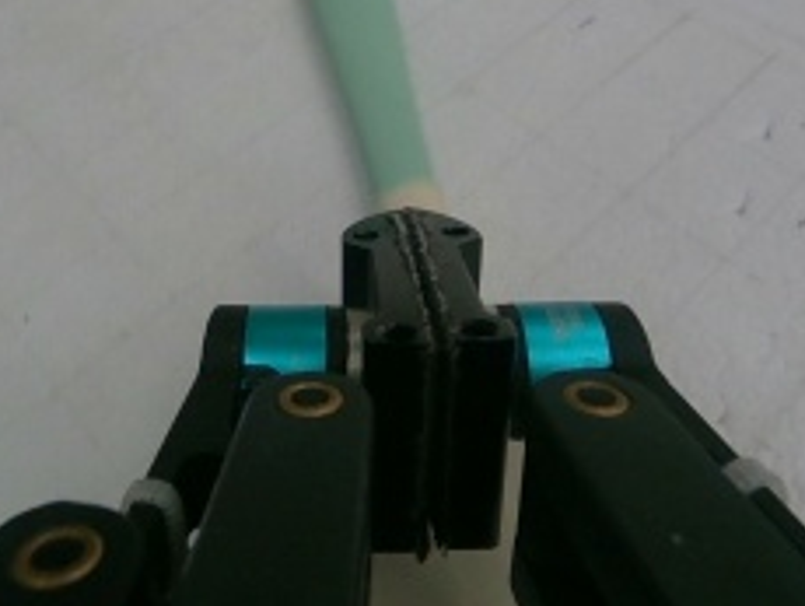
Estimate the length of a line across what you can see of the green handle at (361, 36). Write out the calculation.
True size ~ 1.7 cm
Edge pixels: (323, 49), (396, 25)
Size in the image = sqrt((396 - 323)**2 + (49 - 25)**2) = 77 px
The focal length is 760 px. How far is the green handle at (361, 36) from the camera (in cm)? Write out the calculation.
Depth = focal length * true size / size in the image = 760 * 1.7 / 77 = 16.8 cm
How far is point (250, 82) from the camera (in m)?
0.159
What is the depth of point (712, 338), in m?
0.119
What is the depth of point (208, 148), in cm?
14.9
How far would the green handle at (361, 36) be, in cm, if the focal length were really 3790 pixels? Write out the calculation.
Depth = focal length * true size / size in the image = 3790 * 1.7 / 77 = 83.7 cm
